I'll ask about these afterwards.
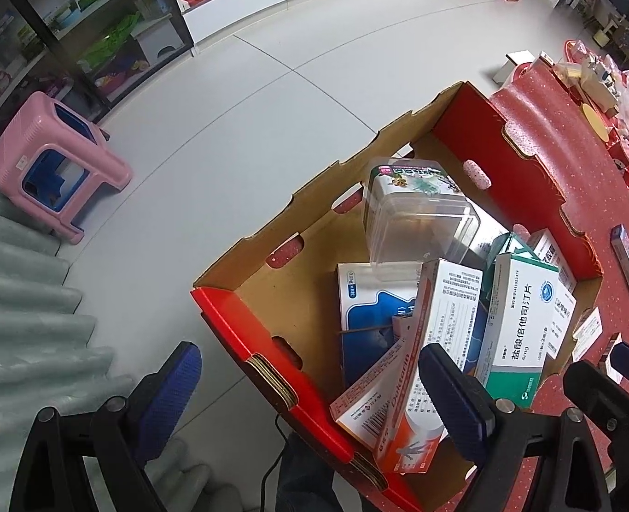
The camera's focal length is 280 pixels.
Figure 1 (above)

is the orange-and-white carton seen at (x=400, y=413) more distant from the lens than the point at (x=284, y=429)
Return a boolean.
false
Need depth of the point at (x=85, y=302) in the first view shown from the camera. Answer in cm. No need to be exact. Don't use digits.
seventy-eight centimetres
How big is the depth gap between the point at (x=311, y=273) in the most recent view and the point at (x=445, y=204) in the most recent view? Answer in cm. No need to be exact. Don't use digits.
eight centimetres
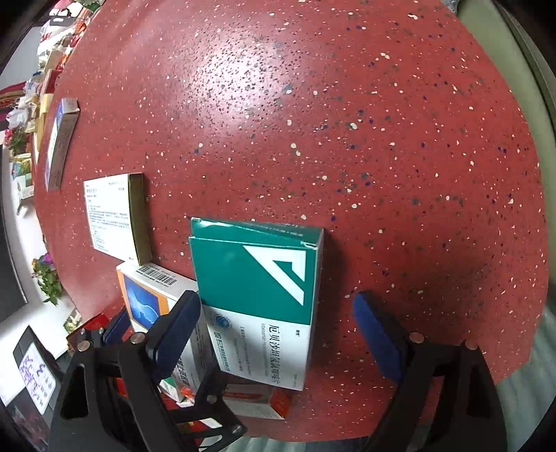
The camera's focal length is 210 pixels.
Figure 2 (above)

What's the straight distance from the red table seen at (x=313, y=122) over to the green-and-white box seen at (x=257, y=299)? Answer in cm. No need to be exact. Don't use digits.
ten centimetres
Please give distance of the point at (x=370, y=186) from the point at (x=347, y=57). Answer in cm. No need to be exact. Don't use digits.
eight centimetres
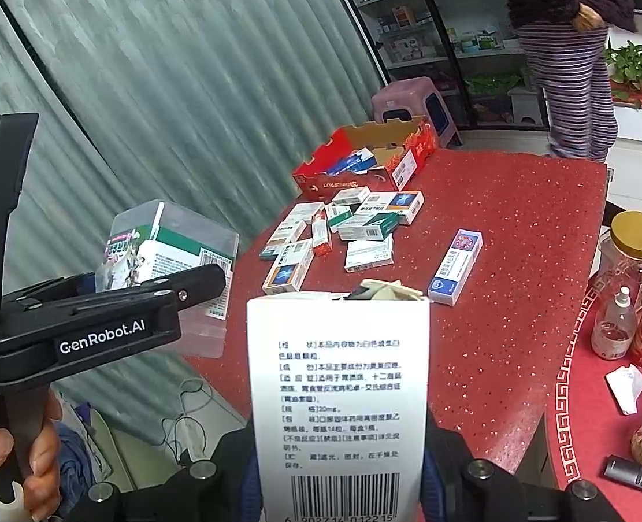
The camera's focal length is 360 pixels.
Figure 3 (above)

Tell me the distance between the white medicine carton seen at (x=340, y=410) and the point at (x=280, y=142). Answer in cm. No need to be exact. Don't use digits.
one hundred sixty-one centimetres
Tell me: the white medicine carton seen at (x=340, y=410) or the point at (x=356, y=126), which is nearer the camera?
the white medicine carton seen at (x=340, y=410)
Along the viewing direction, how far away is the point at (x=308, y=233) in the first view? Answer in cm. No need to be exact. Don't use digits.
twenty-six centimetres
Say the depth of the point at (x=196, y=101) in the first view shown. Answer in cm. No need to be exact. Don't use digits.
ninety-three centimetres
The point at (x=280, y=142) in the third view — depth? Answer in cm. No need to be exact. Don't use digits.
one hundred fifty-seven centimetres
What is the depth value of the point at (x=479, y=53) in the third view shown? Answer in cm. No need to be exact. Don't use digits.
one hundred fifty-three centimetres
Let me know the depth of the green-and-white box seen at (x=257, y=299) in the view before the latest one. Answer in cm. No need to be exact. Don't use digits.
ten centimetres
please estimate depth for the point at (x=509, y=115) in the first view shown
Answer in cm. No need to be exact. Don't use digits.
thirty-one centimetres
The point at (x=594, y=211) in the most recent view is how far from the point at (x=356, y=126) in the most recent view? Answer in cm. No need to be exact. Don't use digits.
one hundred fifty-seven centimetres
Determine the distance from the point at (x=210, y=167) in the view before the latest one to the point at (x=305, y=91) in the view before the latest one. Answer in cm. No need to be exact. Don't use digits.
seven centimetres
